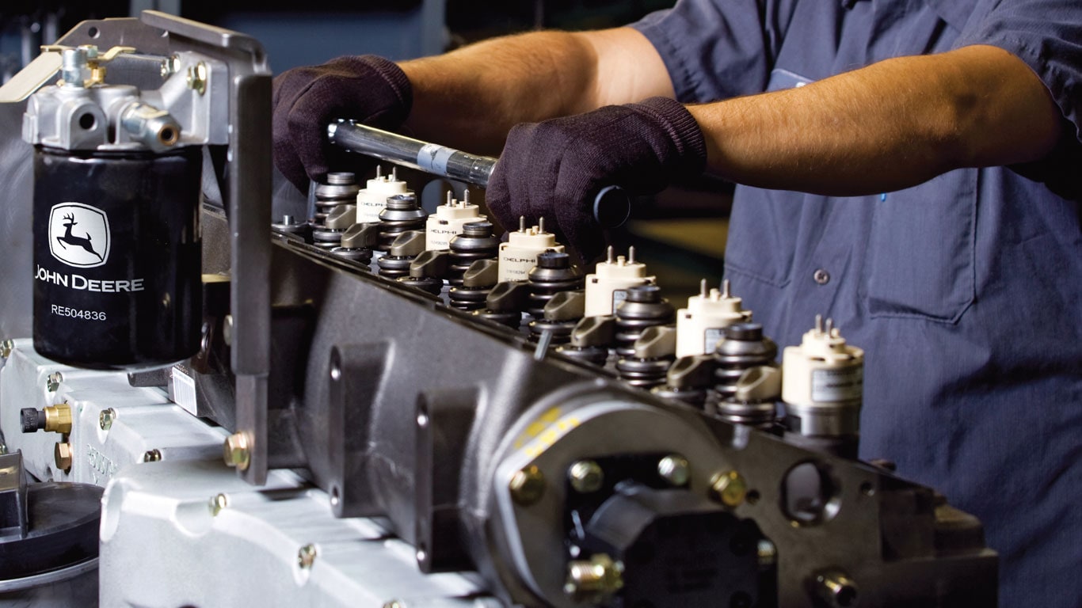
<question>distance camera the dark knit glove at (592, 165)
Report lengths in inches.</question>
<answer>Approx. 50.3in</answer>
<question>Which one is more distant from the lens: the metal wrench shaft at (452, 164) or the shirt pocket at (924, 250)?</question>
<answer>The shirt pocket</answer>
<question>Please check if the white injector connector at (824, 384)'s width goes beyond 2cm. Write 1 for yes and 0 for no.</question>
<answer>1</answer>
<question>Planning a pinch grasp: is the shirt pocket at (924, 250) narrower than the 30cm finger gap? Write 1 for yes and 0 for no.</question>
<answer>1</answer>
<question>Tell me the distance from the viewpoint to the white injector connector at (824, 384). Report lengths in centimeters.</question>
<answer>Approx. 103.7cm</answer>
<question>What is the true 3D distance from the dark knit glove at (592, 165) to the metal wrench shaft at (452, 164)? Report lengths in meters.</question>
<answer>Approx. 0.108m</answer>
